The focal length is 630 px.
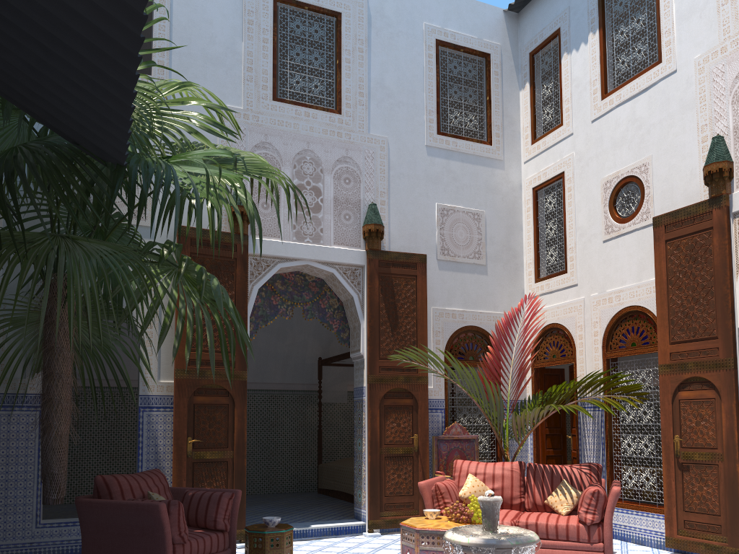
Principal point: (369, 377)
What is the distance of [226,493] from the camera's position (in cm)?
395

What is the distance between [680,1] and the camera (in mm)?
4788

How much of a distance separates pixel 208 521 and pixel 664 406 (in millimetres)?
3348

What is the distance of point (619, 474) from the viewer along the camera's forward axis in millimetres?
5246

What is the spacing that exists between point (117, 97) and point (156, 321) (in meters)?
2.78

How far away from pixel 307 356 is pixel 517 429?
381cm

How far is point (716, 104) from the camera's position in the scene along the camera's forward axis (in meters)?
4.48

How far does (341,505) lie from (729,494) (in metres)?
3.81

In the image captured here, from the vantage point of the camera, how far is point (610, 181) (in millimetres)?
5394

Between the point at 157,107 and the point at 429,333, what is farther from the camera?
the point at 429,333

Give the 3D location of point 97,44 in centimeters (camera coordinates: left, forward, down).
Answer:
(87, 203, -107)

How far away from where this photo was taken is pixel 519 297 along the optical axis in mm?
6403

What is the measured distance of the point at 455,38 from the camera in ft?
20.7

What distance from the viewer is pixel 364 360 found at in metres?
5.68

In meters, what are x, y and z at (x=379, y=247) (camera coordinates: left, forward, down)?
(-0.09, 5.70, -1.17)

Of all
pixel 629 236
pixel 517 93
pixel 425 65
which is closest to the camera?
pixel 629 236

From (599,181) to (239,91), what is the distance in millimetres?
3198

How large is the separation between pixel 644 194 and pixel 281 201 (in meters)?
2.98

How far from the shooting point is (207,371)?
4.99 m

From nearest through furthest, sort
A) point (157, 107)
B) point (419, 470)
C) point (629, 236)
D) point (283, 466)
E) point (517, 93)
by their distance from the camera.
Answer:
1. point (157, 107)
2. point (629, 236)
3. point (419, 470)
4. point (517, 93)
5. point (283, 466)

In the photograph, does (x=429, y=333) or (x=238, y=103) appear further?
(x=429, y=333)

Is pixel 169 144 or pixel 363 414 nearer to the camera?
pixel 169 144

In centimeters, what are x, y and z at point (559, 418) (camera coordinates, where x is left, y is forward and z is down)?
(-189, 629, 42)
